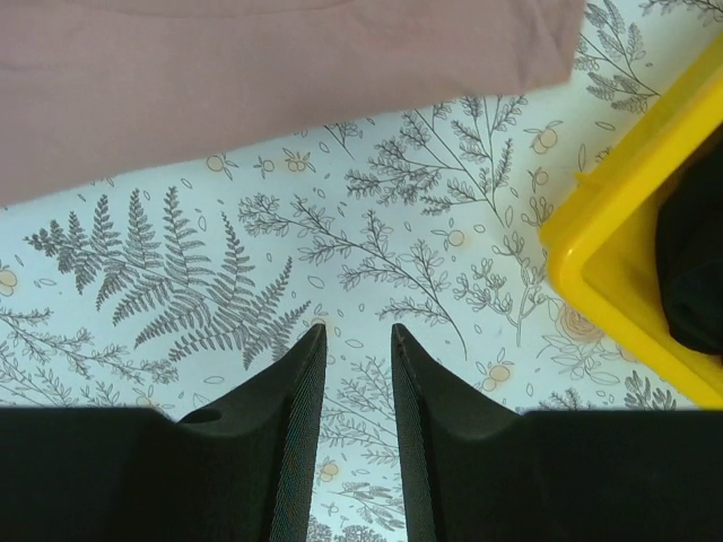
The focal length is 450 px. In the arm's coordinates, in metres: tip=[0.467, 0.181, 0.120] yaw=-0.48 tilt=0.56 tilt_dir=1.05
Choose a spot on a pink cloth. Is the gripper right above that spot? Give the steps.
Pink cloth: at (116, 85)
Spot straight below the gripper: (355, 252)
Offset right in the image ≈ -0.116 m
Offset up in the image ≈ 0.086 m
Image right, in the arm's axes = (cos(yaw), sin(yaw)) = (cos(-0.48), sin(-0.48)) = (0.887, -0.462)
Image up, in the arm's axes = (-sin(yaw), cos(yaw)) = (0.462, 0.887)
Move = offset right · image right + offset up · image up = -0.116 · (0.887, -0.462) + 0.086 · (0.462, 0.887) = (-0.063, 0.130) m
New position = tip + move = (0.467, 0.181) + (-0.063, 0.130) = (0.404, 0.311) m
Distance to move = √((-0.063)² + 0.130²) = 0.144 m
Lined up (within 0.02 m)? 0.144 ≥ 0.02, so no
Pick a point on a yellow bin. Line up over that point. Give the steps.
Yellow bin: at (599, 239)
Spot straight below the gripper: (355, 252)
Offset right in the image ≈ 0.101 m
Offset up in the image ≈ 0.021 m
Image right, in the arm's axes = (cos(yaw), sin(yaw)) = (cos(-0.48), sin(-0.48)) = (0.887, -0.462)
Image up, in the arm's axes = (-sin(yaw), cos(yaw)) = (0.462, 0.887)
Move = offset right · image right + offset up · image up = 0.101 · (0.887, -0.462) + 0.021 · (0.462, 0.887) = (0.099, -0.028) m
New position = tip + move = (0.467, 0.181) + (0.099, -0.028) = (0.566, 0.153) m
Distance to move = √(0.099² + (-0.028)²) = 0.103 m
Lined up already (within 0.02 m)? 0.103 ≥ 0.02, so no
